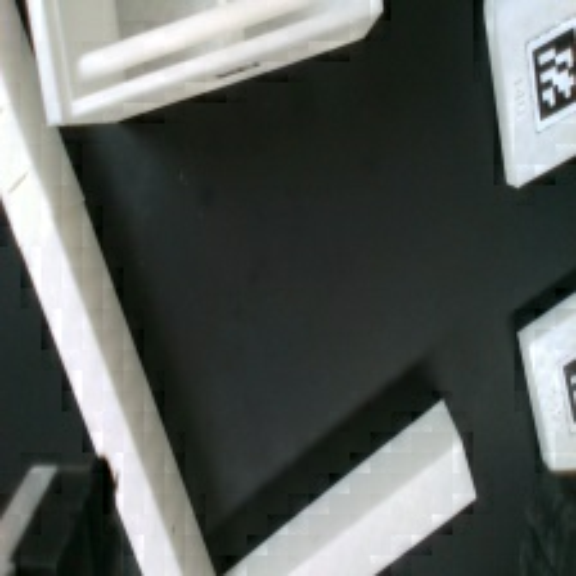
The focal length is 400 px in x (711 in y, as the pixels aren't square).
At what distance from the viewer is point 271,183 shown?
22.3 cm

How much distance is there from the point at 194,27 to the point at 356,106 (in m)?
0.090

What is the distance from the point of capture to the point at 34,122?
0.684 ft

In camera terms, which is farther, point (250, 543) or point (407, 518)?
point (250, 543)

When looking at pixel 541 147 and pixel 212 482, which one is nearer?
pixel 541 147

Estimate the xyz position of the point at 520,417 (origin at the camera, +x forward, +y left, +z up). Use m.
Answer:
(0.233, -0.130, -0.043)

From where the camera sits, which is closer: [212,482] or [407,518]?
[407,518]

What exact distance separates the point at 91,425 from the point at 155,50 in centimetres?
12.0

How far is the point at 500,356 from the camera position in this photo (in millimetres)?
229

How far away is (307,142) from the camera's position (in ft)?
0.719

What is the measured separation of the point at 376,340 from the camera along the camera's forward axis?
23.1 cm

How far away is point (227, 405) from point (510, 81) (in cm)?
17.9

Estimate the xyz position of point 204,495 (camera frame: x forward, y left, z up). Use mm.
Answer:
(249, 54, -73)

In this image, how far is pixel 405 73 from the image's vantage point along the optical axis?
213mm

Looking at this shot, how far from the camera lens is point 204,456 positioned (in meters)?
0.245

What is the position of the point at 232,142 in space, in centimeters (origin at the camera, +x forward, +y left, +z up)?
(22.1, 3.2, 4.3)

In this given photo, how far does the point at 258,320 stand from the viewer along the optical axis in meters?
0.233

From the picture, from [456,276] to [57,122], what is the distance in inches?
7.77

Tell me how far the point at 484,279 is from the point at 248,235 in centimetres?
13.1

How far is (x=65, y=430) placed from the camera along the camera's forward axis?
0.248 meters

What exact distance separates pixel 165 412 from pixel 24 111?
0.116 m
